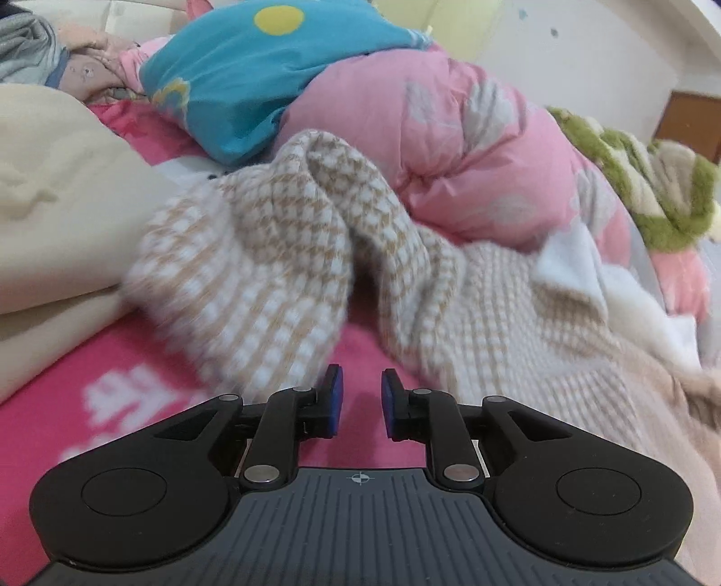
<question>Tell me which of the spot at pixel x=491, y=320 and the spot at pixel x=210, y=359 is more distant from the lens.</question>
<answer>The spot at pixel x=491, y=320</answer>
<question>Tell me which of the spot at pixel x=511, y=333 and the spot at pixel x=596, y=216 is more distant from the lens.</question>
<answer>The spot at pixel x=596, y=216</answer>
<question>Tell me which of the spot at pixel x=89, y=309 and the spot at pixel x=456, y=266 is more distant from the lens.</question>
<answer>The spot at pixel x=456, y=266</answer>
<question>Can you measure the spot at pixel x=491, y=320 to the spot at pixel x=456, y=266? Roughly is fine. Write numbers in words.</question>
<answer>Fifty-two millimetres</answer>
